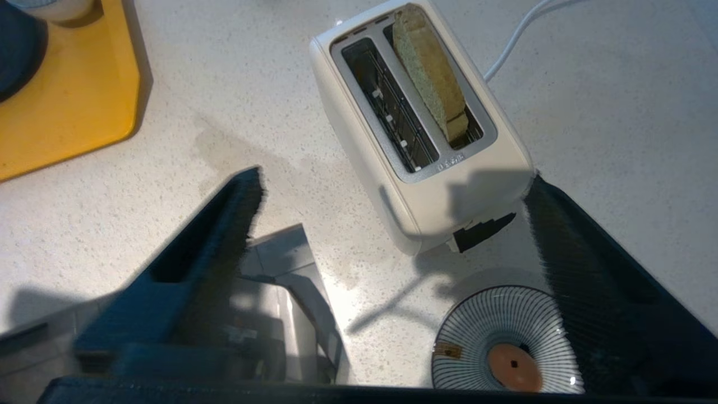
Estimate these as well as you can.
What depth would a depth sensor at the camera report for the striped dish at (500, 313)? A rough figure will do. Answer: 0.41 meters
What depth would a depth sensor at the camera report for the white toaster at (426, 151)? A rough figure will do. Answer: 0.29 meters
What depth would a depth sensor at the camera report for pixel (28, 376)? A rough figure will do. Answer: 0.44 meters
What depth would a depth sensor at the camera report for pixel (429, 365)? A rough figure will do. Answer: 0.42 meters
